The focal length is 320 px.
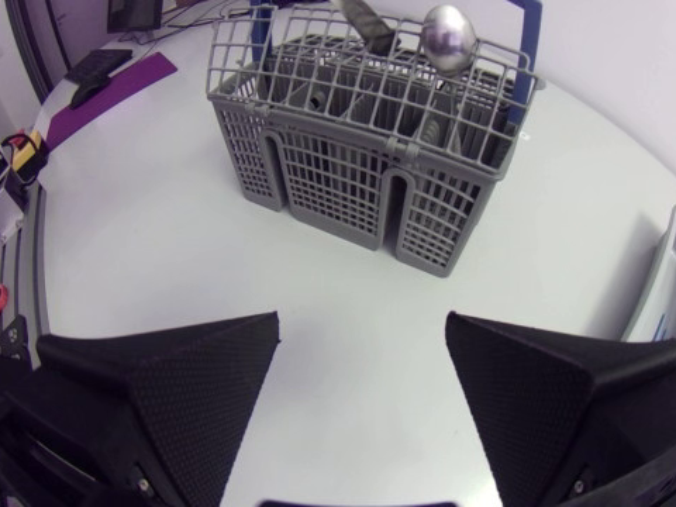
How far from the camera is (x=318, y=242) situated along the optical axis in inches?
10.93

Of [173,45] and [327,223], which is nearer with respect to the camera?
[327,223]

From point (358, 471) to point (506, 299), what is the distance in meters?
0.18

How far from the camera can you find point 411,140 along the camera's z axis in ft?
0.53

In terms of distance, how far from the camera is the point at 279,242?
0.28m

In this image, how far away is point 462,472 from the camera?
0.17 meters

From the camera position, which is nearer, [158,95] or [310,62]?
[310,62]

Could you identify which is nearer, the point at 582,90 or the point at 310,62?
the point at 310,62

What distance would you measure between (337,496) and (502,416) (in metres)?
0.16

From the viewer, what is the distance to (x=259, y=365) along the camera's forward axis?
0.09m

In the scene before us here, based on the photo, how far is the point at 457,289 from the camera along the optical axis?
0.25 m

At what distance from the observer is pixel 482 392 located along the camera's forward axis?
77 millimetres

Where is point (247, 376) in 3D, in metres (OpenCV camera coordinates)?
(-0.026, 0.035, 0.084)

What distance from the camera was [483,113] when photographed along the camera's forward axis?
0.598 ft

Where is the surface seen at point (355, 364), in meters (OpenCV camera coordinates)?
(0.012, 0.079, 0.219)

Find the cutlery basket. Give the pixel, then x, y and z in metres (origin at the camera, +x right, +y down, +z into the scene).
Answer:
(349,168), at (0.007, -0.055, 0.202)

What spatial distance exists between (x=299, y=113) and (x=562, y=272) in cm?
26.5

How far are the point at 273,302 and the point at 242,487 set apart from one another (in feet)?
0.48
